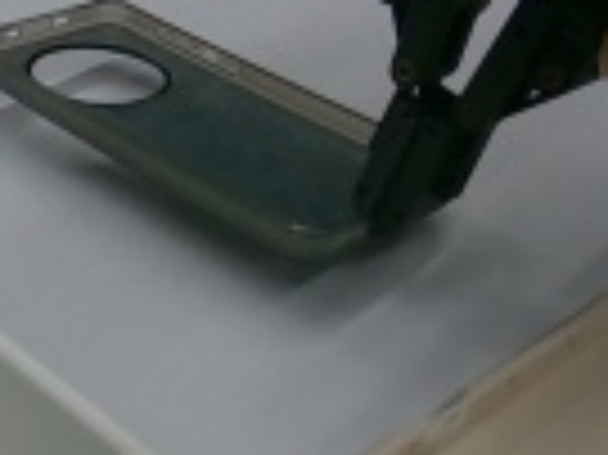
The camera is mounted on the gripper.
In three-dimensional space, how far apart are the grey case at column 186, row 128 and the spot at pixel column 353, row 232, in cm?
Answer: 7.3 cm.
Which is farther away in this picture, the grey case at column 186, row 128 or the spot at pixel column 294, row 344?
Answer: The grey case at column 186, row 128.
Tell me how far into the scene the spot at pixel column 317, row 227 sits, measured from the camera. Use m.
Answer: 0.296 m.
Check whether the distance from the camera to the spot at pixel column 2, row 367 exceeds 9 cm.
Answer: Yes.
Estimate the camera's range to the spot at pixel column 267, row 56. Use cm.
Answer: 43.0 cm.
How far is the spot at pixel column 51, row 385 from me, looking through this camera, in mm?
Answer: 128 mm.
